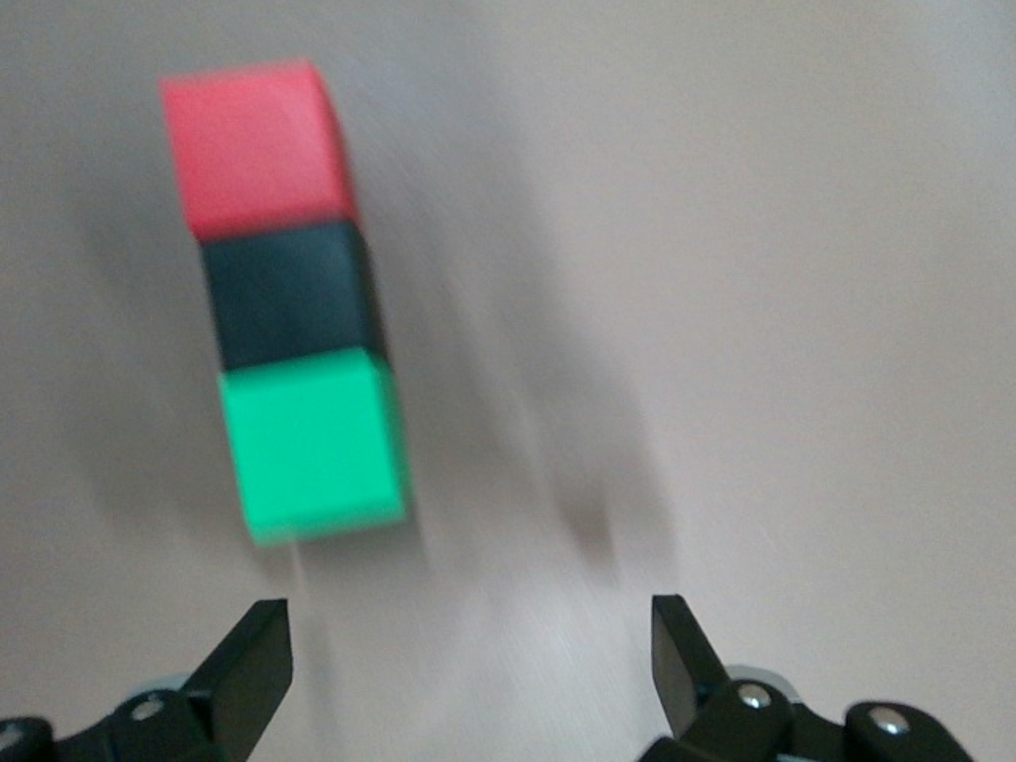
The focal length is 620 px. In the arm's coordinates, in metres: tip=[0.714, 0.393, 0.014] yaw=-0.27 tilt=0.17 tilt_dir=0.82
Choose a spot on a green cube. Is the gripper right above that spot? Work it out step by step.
Green cube: pixel (311, 421)
Going straight down, the gripper lands at: (470, 590)
Offset right in the picture ≈ -0.034 m
Offset up in the picture ≈ 0.051 m
Picture right, in the arm's axes = (cos(yaw), sin(yaw)) = (cos(-0.27), sin(-0.27)) = (0.964, -0.267)
Picture up, in the arm's axes = (-sin(yaw), cos(yaw)) = (0.267, 0.964)
Move = offset right * picture right + offset up * picture up = -0.034 * (0.964, -0.267) + 0.051 * (0.267, 0.964) = (-0.019, 0.058) m
Target = tip + move = (0.714, 0.393) + (-0.019, 0.058) = (0.695, 0.451) m
Length of the move = sqrt((-0.019)^2 + 0.058^2) = 0.061 m
Lined up (within 0.02 m)? 0.061 >= 0.02, so no
